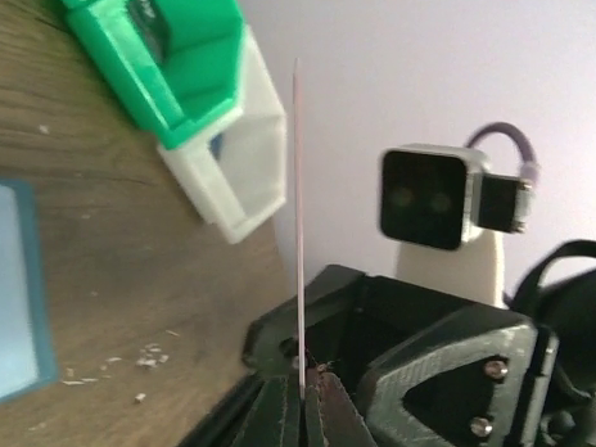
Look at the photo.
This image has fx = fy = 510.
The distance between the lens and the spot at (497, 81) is 69.9 cm.
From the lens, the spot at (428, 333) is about 16.8 cm away.
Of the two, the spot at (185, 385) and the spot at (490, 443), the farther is the spot at (185, 385).
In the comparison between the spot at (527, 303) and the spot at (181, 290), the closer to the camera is the spot at (527, 303).
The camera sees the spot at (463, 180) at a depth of 20.6 cm.
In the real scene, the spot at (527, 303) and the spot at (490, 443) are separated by 10.9 cm, point to point.
